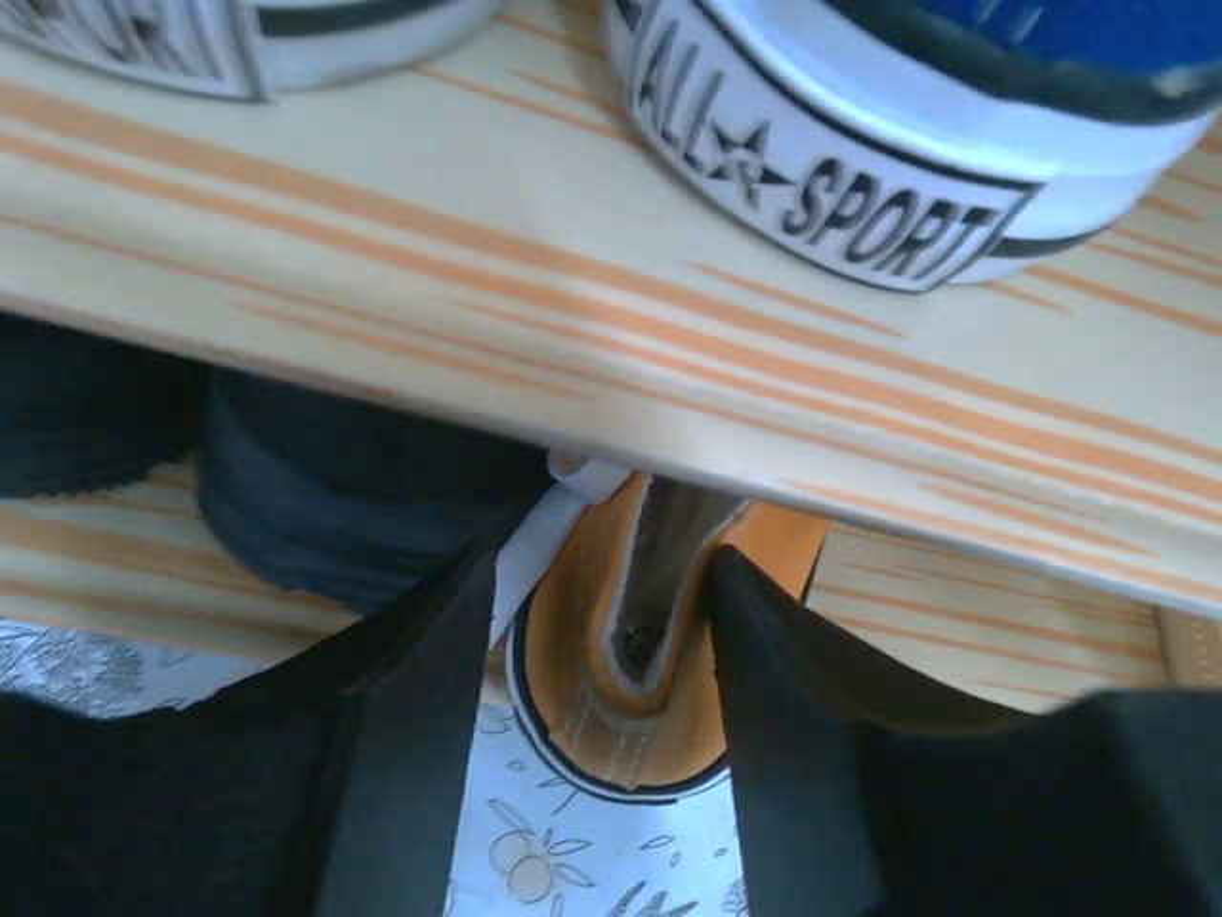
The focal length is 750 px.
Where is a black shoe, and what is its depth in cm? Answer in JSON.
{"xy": [340, 497], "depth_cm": 13.1}
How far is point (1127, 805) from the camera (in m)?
0.03
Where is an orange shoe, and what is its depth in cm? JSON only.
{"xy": [608, 673], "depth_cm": 13.5}
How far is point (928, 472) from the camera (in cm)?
6.8
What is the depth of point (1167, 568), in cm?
7.1
